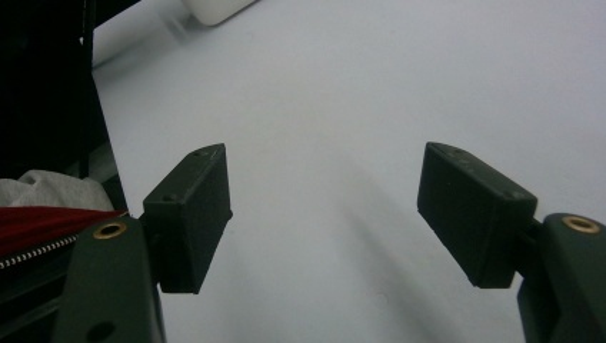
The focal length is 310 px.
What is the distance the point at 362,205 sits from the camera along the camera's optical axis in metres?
0.17

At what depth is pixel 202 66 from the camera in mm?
317

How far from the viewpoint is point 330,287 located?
0.15 meters

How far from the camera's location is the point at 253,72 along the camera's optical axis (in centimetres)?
28.2

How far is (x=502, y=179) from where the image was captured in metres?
0.08

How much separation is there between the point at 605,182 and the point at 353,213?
0.12m

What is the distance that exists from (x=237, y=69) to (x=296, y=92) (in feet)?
0.26

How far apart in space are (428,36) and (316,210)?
166 millimetres

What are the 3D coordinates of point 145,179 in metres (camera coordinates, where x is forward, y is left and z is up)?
(0.241, 0.123, -0.006)

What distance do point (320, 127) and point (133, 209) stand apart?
0.15 metres

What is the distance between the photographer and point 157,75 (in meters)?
0.34

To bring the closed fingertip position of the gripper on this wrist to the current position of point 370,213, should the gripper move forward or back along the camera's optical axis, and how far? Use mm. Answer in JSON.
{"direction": "forward", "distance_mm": 54}

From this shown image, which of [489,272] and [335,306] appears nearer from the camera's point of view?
[489,272]

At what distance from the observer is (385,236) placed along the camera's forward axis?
15.7 cm

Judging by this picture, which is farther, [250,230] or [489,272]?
[250,230]

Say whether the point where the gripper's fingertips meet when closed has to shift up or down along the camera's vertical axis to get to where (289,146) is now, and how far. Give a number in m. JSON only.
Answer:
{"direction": "up", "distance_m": 0.024}

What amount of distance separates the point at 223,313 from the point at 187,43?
31.0 cm

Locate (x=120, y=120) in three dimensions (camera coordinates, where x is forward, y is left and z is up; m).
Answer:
(0.304, 0.179, 0.050)

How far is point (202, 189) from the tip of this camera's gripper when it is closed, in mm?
47

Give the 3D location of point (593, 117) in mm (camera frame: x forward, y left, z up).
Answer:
(160, -151, 28)

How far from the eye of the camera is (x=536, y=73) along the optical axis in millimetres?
187

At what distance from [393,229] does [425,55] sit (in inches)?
5.55

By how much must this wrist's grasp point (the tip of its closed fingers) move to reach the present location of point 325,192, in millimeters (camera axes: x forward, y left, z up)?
(71, -5, -6)

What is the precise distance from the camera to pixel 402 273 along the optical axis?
5.68 inches

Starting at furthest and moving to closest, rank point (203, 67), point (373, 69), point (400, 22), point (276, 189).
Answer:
1. point (203, 67)
2. point (400, 22)
3. point (373, 69)
4. point (276, 189)

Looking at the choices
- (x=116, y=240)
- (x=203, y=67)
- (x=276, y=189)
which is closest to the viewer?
(x=116, y=240)

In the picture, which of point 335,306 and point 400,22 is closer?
point 335,306
